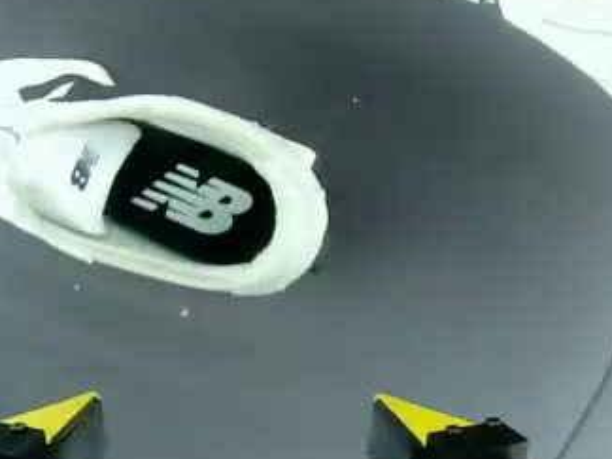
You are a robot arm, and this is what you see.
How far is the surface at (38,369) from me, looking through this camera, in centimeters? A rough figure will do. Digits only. 25
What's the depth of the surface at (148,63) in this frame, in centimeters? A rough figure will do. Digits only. 23
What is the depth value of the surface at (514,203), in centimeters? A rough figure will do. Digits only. 26
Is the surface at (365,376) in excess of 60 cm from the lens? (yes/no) No
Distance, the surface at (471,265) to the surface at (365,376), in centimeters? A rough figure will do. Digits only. 11
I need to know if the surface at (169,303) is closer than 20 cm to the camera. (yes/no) No
